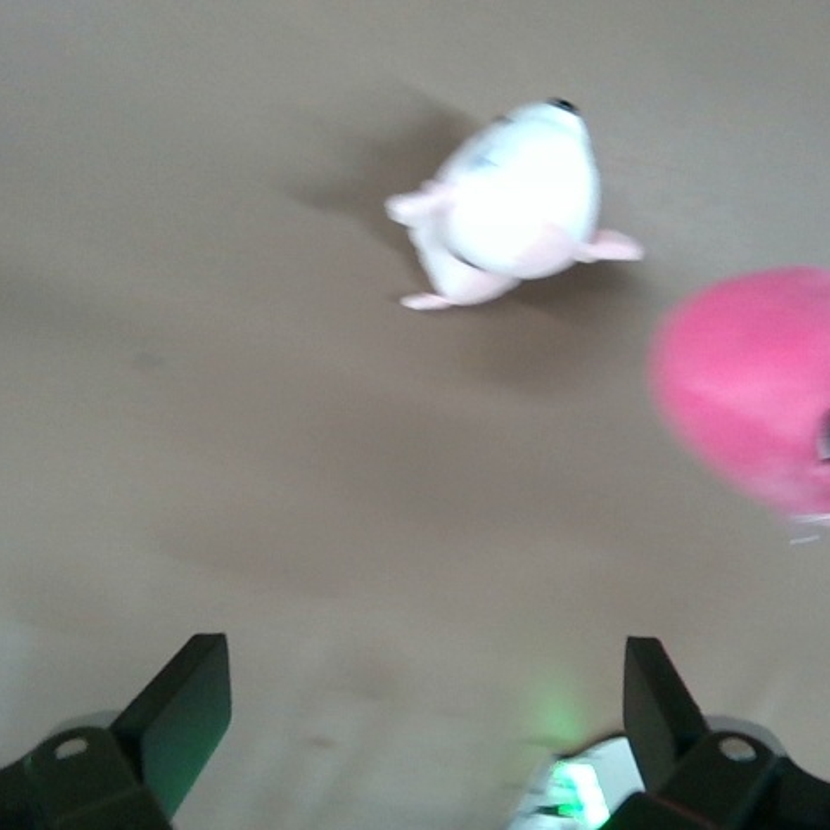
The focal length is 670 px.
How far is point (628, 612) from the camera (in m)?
0.733
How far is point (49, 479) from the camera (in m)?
0.565
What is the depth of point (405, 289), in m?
0.565
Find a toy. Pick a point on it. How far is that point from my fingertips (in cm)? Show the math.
Where the fingertips would meet: pixel (426, 675), depth ≈ 16.4 cm
Toy: pixel (504, 217), depth ≈ 40.7 cm
Ahead = object depth - fingertip depth = 40.7 - 16.4 = 24.3 cm
Right of the fingertips ≈ 3.2 cm
Down from the fingertips ≈ -18.7 cm
Total distance = √(ahead² + right² + down²) = √(24.3² + 3.2² + (-18.7)²) = 30.8 cm
